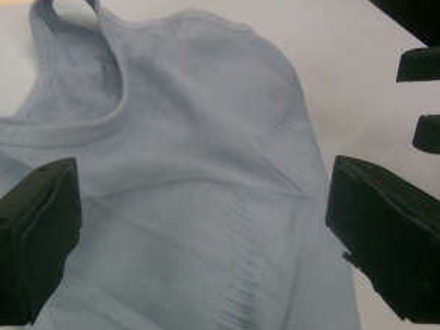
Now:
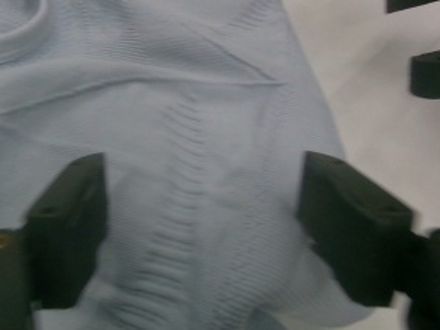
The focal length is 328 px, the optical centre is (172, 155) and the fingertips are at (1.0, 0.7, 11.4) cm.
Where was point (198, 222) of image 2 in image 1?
[253, 306]
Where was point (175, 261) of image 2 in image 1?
out of view
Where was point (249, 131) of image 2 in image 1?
[285, 234]
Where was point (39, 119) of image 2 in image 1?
[132, 203]
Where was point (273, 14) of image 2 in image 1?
[301, 124]
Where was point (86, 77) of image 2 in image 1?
[167, 172]
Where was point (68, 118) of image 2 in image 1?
[154, 205]
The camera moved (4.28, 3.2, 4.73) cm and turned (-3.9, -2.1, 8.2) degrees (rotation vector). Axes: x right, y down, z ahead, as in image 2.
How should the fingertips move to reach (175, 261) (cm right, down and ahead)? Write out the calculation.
Same point in image 1: out of view, so can't triangulate
Estimated depth ≈ 10.9 cm
Right of the camera = (x - centre x) × depth / focal length = (175 - 172) × 10.9 / 328 = 0.1 cm
Down from the camera = (y - centre y) × depth / focal length = (261 - 155) × 10.9 / 328 = 3.5 cm
Offset = (right, down, depth) - fingertips = (0.1, 3.5, 10.9) - (1.0, 0.7, 11.4) = (-0.9, 2.8, -0.5) cm
Is that point where the fingertips would close? no
